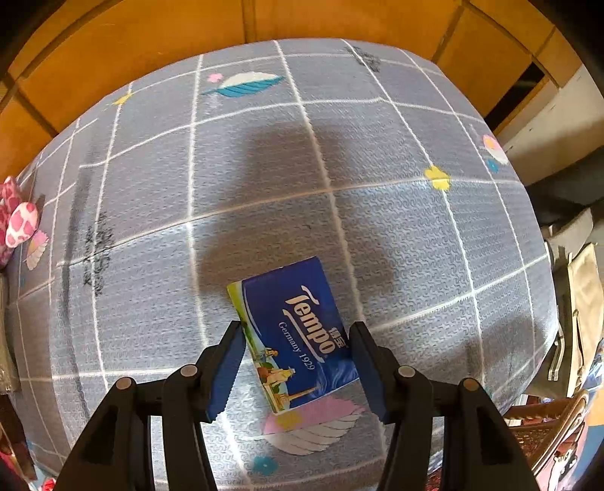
1. At which pixel can you see the blue tissue pack, and how far away, in inches? It may not be in the frame, in which case answer 'not visible'.
(298,332), 4 in
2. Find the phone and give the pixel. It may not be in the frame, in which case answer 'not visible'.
not visible
3. Give the pixel coordinates of the bed cover. It may not be in the frame, in which case answer 'not visible'.
(264,170)
